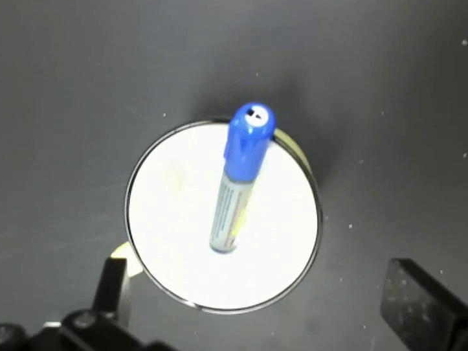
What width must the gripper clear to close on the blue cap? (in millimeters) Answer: 17
